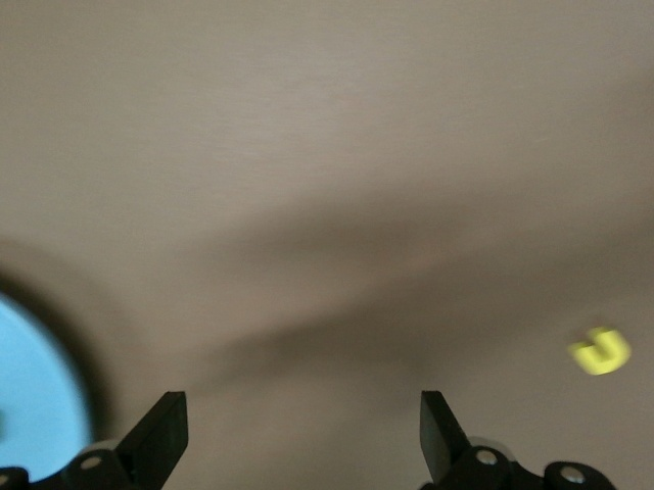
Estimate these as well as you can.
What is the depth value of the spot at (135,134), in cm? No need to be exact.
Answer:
21
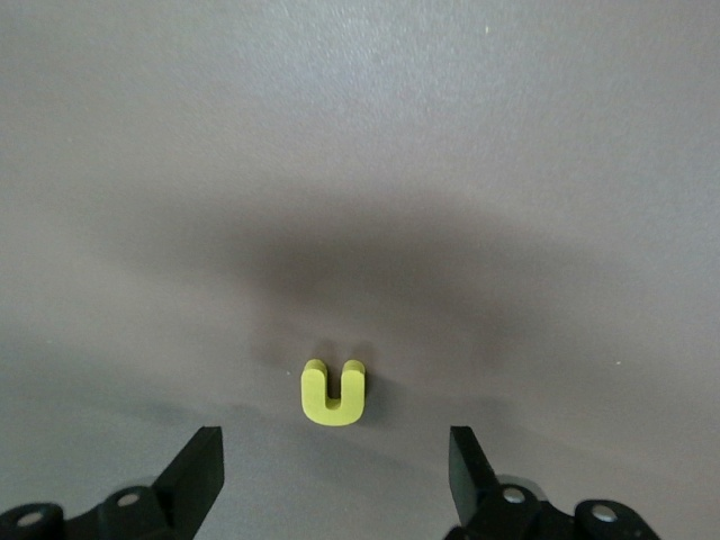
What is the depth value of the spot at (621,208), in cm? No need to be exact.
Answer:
14
